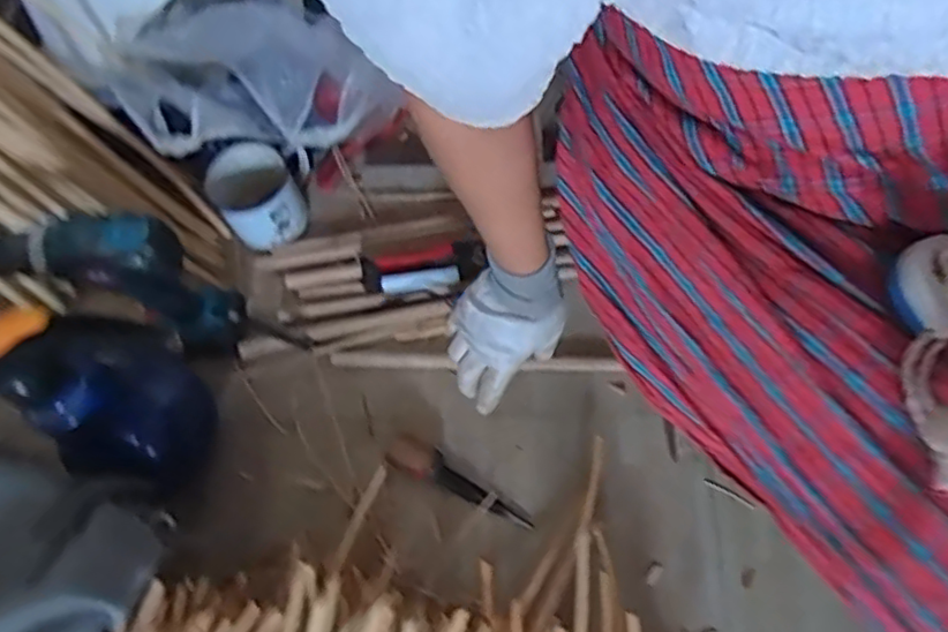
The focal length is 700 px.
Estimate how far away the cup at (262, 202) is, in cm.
81.2
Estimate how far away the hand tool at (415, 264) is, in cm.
79.6
